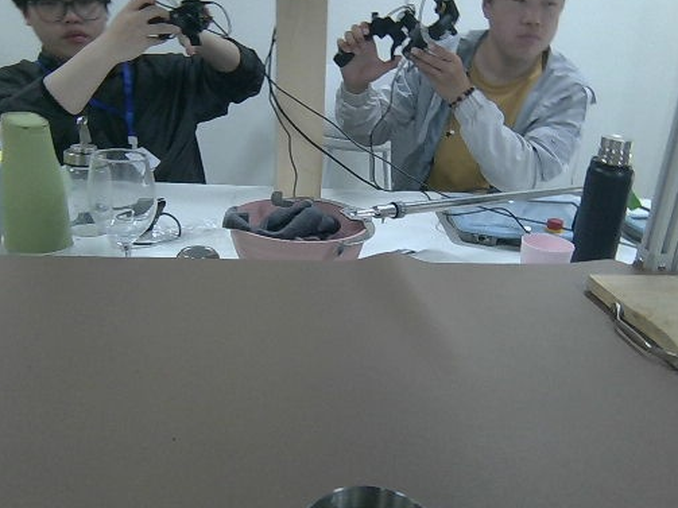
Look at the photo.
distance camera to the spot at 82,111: 1.234 meters
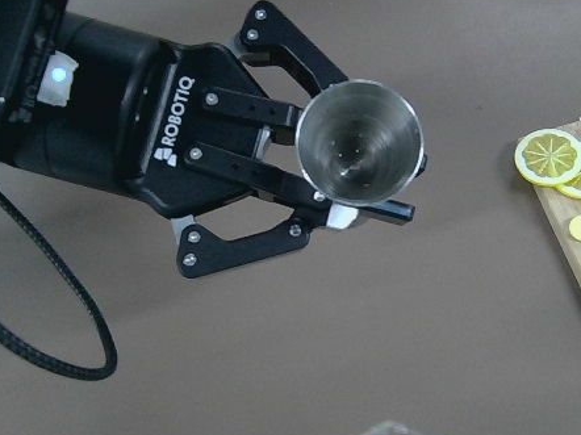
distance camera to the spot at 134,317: 0.560 meters
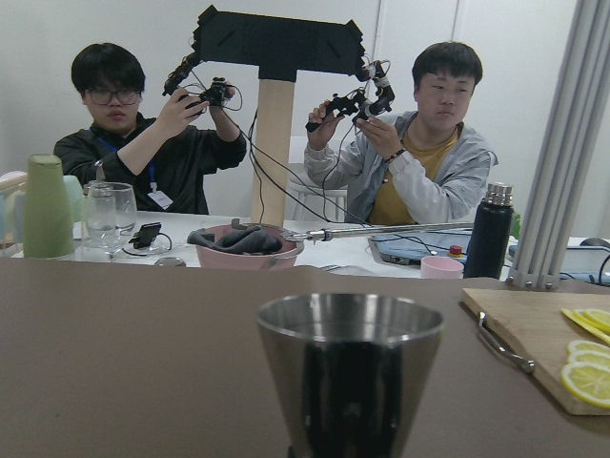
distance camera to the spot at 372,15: 2.358 meters
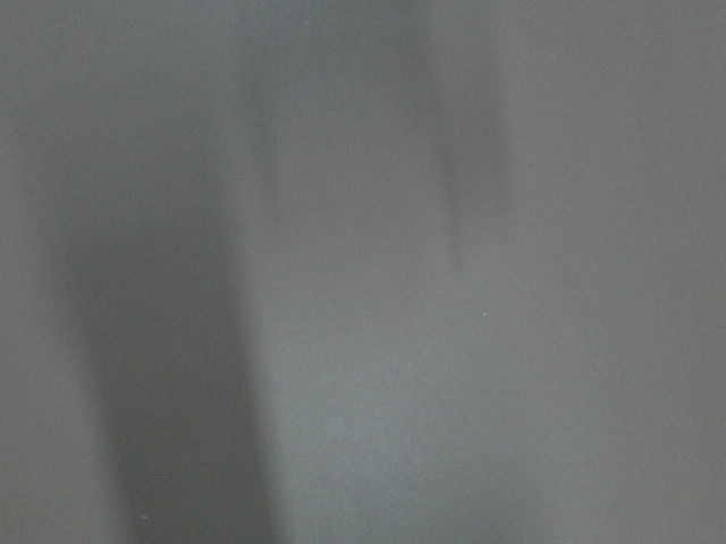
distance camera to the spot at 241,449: 0.315 meters
